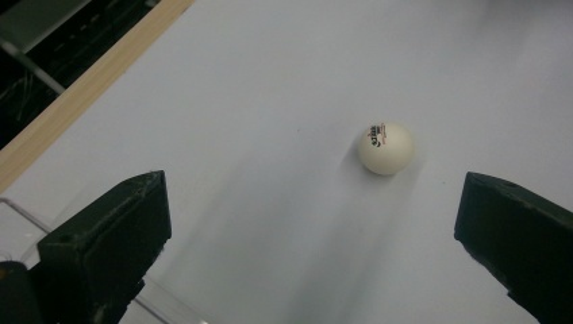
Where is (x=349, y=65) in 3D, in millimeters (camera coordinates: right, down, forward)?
(65, -101, 305)

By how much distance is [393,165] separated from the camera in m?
0.208

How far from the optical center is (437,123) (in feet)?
0.827

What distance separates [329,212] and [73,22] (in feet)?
6.394

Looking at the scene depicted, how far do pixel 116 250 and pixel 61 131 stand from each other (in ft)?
1.290

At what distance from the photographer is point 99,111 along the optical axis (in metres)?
0.341

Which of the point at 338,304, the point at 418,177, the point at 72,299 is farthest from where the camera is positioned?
the point at 418,177

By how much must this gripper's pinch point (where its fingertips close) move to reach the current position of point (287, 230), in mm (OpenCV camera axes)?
(-9, 46, 118)

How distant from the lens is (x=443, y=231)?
0.210 metres

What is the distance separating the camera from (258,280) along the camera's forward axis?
8.55 inches

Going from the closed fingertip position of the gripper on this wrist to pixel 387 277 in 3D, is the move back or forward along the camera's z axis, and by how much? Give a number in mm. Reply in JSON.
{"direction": "forward", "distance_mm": 88}

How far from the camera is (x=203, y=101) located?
0.318m

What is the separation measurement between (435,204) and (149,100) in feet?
1.020

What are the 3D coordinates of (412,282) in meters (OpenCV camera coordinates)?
(0.085, 0.082, 0.197)

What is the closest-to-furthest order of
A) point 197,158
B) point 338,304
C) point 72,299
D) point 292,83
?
point 72,299
point 338,304
point 197,158
point 292,83

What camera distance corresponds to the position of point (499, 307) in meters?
0.182

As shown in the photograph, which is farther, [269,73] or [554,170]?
[269,73]

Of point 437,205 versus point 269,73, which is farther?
point 269,73

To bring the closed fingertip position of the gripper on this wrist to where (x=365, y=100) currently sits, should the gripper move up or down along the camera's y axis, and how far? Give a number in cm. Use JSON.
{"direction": "up", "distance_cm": 6.6}

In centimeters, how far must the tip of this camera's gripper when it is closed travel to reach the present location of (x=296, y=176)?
14.0

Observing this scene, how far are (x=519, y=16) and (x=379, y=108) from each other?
179 mm

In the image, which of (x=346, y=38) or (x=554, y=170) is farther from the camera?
(x=346, y=38)

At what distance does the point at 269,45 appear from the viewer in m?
0.344

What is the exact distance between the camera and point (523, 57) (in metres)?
0.269

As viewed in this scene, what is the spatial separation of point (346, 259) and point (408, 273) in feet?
0.140

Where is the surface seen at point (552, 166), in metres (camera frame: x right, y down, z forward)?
(0.198, 0.003, 0.217)

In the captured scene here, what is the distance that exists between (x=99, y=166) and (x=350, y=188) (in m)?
0.253
